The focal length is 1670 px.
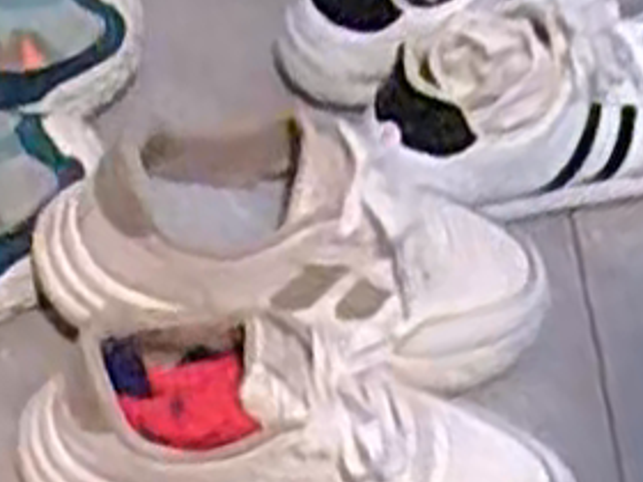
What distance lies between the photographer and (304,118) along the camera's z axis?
2.525ft

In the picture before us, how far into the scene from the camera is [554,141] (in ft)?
2.856

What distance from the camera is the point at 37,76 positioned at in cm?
86.8

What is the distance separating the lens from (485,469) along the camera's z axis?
738 millimetres

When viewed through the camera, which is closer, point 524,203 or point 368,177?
point 368,177

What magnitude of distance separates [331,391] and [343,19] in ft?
0.965

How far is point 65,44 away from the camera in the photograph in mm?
879

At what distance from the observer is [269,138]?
2.601 feet

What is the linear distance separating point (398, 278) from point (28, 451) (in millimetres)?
186

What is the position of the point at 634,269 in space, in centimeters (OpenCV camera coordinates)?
(16.2, 1.6, 91.1)

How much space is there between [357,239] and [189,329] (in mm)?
86

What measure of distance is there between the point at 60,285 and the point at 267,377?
10.8 centimetres

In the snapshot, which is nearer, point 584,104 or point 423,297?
point 423,297

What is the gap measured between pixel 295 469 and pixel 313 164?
0.140m

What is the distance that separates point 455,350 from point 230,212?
0.125 meters

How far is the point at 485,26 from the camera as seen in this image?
869mm

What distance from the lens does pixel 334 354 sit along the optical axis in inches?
28.14

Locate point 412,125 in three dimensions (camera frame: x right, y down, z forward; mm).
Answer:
(43, -56, 837)

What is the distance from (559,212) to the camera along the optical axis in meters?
0.900

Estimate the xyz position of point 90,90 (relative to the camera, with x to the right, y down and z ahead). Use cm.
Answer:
(-12.4, -8.1, 89.5)
